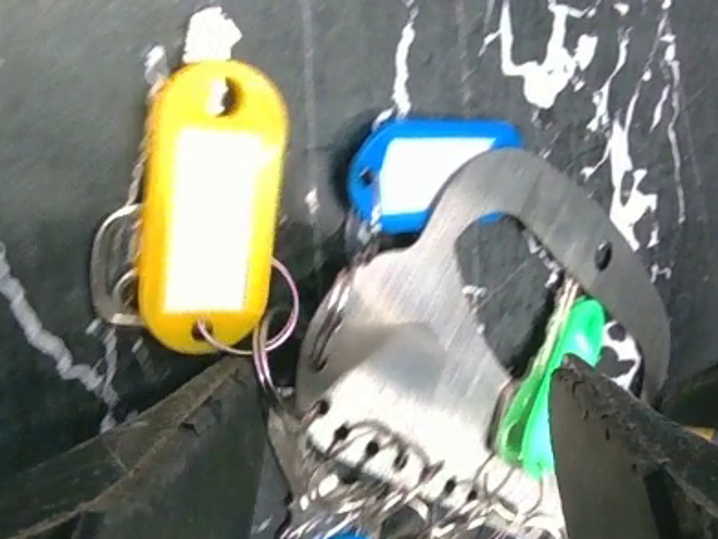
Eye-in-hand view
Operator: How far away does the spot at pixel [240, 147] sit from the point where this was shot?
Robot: 0.13m.
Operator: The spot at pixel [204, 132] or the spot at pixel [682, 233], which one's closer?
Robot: The spot at pixel [204, 132].
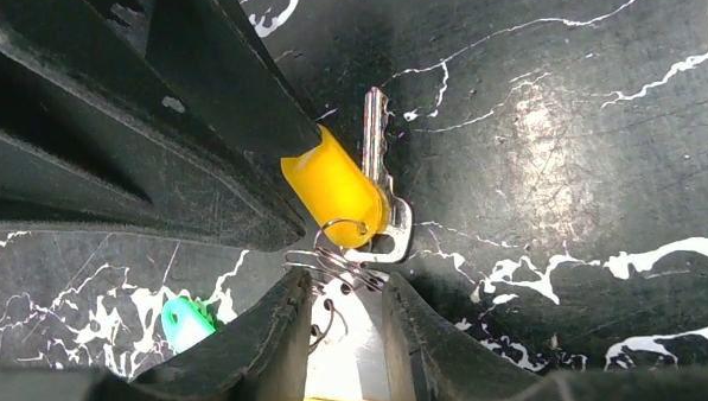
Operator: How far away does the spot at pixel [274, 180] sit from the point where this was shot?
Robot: 0.18m.
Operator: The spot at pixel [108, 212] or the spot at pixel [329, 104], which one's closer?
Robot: The spot at pixel [108, 212].
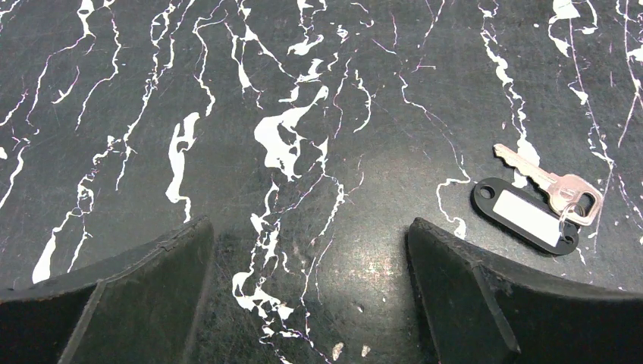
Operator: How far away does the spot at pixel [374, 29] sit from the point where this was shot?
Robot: 0.20m.
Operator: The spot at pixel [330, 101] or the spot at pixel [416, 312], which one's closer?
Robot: The spot at pixel [416, 312].
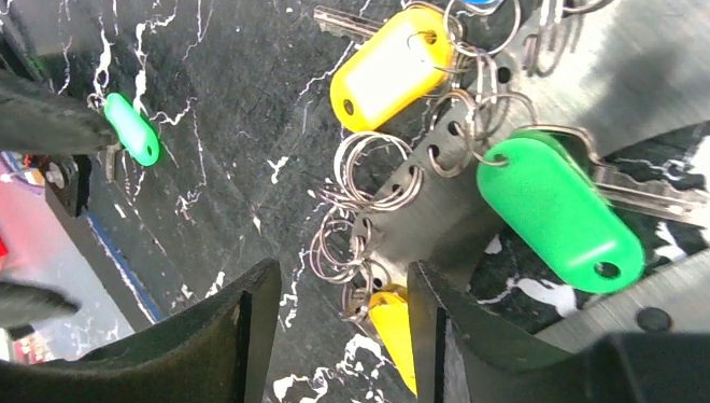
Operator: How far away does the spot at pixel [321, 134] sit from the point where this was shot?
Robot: 0.17m.
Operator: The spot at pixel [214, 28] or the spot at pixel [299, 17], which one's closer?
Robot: The spot at pixel [299, 17].
